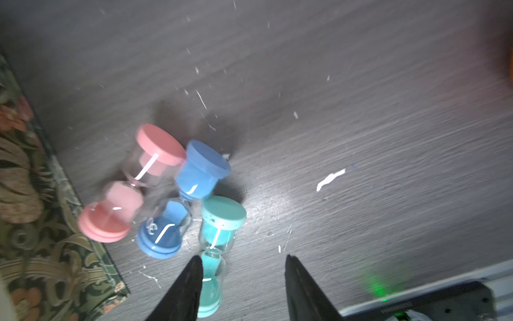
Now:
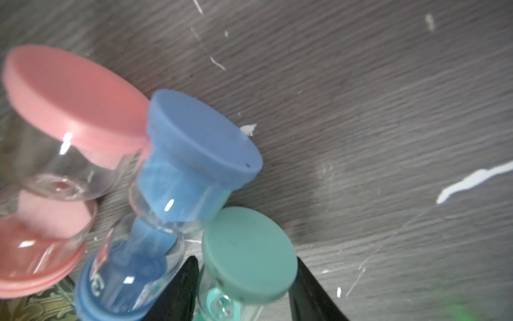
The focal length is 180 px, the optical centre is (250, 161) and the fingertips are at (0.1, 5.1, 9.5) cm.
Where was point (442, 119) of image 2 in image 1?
[309, 152]
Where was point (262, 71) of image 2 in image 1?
[232, 131]
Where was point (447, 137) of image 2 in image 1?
[313, 159]
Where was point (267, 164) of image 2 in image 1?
[236, 173]
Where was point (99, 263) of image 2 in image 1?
[155, 217]
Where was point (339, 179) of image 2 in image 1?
[270, 180]
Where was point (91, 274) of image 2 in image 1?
[148, 225]
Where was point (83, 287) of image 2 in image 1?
[142, 232]
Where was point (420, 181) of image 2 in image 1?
[307, 180]
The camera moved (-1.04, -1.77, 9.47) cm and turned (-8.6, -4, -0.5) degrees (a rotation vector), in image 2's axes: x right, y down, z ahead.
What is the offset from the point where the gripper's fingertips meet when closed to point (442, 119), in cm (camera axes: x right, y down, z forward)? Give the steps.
In image 1: (309, 152)
Lens distortion: small
With the camera's turn undone = (309, 152) rotated by (8.6, 4, 0.5) degrees = (325, 124)
Parallax in x = 325 - 442 = -117 px
Pixels from centre = 325 - 250 = 75 px
Depth = (focal length · move right - pixels from centre · move ahead) / parallax = (180 · (-1.04) - 75 · 9.47) / (-117) = (-187.2 - 710.25) / (-117) = -897.45 / (-117) = 7.7 cm
Right of the camera = (x - centre x) · depth / focal length = (442 - 250) · 7.7 / 180 = 8.2 cm
Down from the camera = (y - centre y) · depth / focal length = (119 - 161) · 7.7 / 180 = -1.8 cm
Offset = (right, down, depth) - fingertips = (8.2, -1.8, 7.7) - (0.1, 5.1, 9.5) = (8.1, -6.9, -1.8) cm
Between the fingers? no
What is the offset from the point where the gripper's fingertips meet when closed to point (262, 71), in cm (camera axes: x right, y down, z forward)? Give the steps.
In image 1: (232, 131)
Lens distortion: small
With the camera's turn undone = (232, 131) rotated by (8.6, 4, 0.5) degrees = (245, 102)
Parallax in y = 102 - 71 = 31 px
Pixels from centre = 102 - 161 = -59 px
Depth = (focal length · move down - pixels from centre · move ahead) / parallax = (180 · (-1.77) - (-59) · 9.47) / 31 = (-318.6 - (-558.73)) / 31 = 240.13 / 31 = 7.7 cm
Right of the camera ≈ 0.5 cm
Down from the camera ≈ -3.6 cm
Offset = (right, down, depth) - fingertips = (0.5, -3.6, 7.7) - (0.1, 5.1, 9.5) = (0.4, -8.7, -1.8) cm
Between the fingers? no
